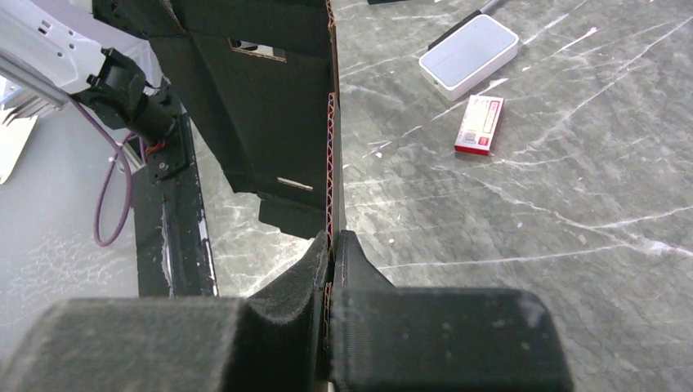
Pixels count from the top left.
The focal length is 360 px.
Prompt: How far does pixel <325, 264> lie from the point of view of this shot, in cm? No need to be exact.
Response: 10 centimetres

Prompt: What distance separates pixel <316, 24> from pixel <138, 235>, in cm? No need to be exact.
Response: 51 centimetres

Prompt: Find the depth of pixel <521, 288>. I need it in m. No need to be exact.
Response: 0.33 metres

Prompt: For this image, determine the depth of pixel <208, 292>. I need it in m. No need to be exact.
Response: 0.44 metres

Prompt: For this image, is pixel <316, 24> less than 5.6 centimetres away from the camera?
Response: No

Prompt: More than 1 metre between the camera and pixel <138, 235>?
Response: No

